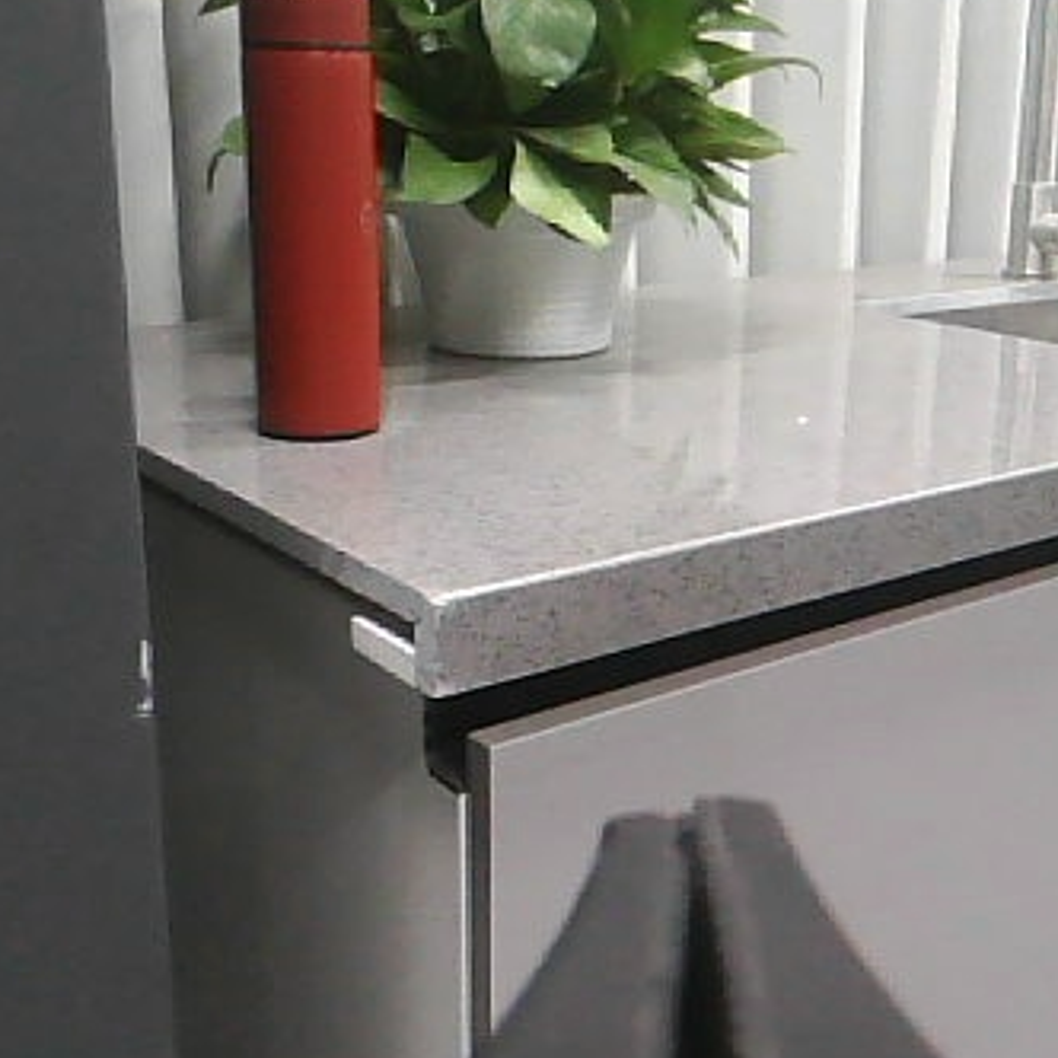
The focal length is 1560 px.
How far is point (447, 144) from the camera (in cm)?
108.5
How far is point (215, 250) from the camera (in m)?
1.24
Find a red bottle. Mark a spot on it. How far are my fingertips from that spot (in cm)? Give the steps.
Where the fingertips would meet: at (703, 903), depth ≈ 11.7 cm
Red bottle: at (317, 211), depth ≈ 85.7 cm
Ahead = object depth - fingertip depth = 85.7 - 11.7 = 74.0 cm
Right of the fingertips ≈ -20.8 cm
Down from the fingertips ≈ -17.9 cm
Straight-line distance = √(ahead² + right² + down²) = √(74.0² + (-20.8)² + (-17.9)²) = 78.9 cm
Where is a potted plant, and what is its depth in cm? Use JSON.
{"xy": [517, 68], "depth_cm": 101.9}
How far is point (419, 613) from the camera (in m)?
0.66
